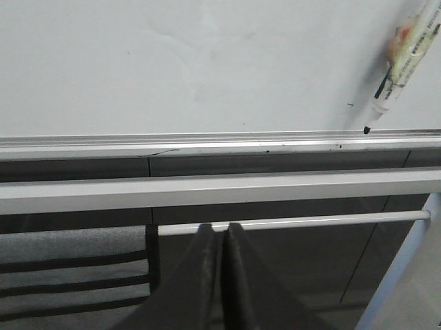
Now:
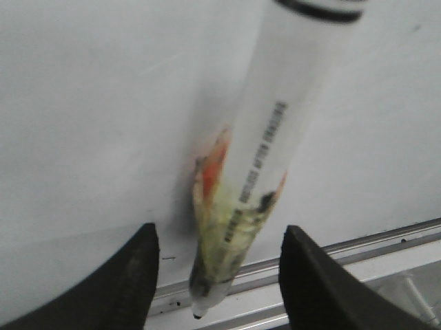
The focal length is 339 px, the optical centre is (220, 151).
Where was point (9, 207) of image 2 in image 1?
[315, 37]
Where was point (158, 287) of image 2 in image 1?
[333, 130]
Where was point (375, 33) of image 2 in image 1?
out of view
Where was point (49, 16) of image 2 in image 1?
out of view
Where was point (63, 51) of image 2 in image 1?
out of view
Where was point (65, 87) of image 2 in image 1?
out of view
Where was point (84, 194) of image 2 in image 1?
[343, 37]
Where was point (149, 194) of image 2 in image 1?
[365, 47]
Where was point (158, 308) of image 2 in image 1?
[329, 146]
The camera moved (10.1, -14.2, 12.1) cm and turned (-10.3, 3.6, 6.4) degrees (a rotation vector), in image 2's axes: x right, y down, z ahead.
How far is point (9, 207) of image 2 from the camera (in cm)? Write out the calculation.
Same point in image 1: (315, 37)
Lens distortion: small
Corrected for the turn = (315, 37) rotated by (10.3, -3.6, -6.4) degrees = (282, -43)
Disparity in x = 282 - 9 = 273 px
Pixels from centre = 282 - 220 = 62 px
Depth = (focal length × move right - pixels from centre × move ahead) / disparity = (339 × 10.1 - 62 × 12.1) / 273 = (3423.9 - 750.2) / 273 = 2673.7 / 273 = 9.8 cm
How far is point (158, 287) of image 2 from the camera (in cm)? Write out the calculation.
Same point in image 1: (333, 130)
Lens distortion: small
Corrected for the turn = (333, 130) rotated by (10.3, -3.6, -6.4) degrees = (306, 57)
Disparity in y = 57 - 287 = -230 px
Pixels from centre = 57 - 151 = -94 px
Depth = (focal length × move down - pixels from centre × move ahead) / disparity = (339 × (-14.2) - (-94) × 12.1) / (-230) = (-4813.8 - (-1137.4)) / (-230) = -3676.4 / (-230) = 16.0 cm
